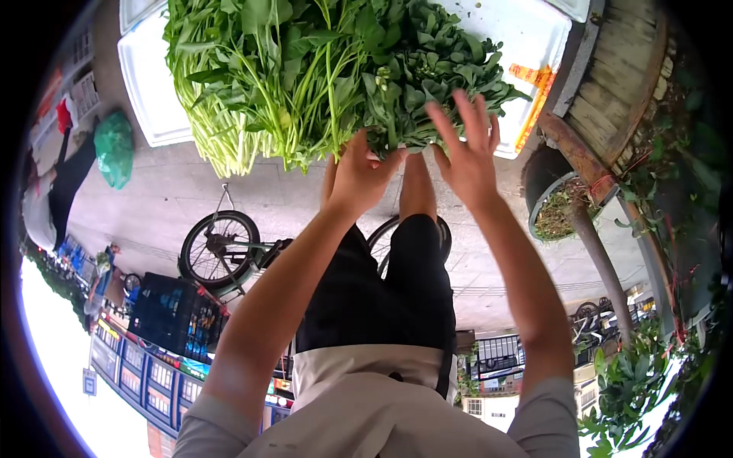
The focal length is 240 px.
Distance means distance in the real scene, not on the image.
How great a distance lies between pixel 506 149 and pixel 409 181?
0.32 m

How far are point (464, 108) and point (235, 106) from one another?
356 millimetres

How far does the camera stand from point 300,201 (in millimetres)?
1159

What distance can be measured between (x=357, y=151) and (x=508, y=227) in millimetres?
258

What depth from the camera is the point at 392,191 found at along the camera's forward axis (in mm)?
1143

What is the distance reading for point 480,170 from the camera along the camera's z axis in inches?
13.05

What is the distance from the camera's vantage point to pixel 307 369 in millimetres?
403

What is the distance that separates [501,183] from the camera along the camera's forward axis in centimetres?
103.1

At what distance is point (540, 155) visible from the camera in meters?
0.82

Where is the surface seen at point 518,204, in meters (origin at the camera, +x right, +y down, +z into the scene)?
(0.803, -0.145, 1.161)

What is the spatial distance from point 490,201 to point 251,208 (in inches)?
51.22

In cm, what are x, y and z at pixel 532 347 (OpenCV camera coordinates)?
(23.0, 17.3, 25.9)

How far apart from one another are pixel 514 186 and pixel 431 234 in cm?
79.1

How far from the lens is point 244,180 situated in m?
1.11

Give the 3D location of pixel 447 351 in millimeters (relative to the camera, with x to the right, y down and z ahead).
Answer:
(139, 241, 408)

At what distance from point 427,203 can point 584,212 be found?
0.78 meters

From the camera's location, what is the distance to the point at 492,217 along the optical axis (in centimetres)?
33.9

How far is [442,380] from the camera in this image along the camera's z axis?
38.9 centimetres
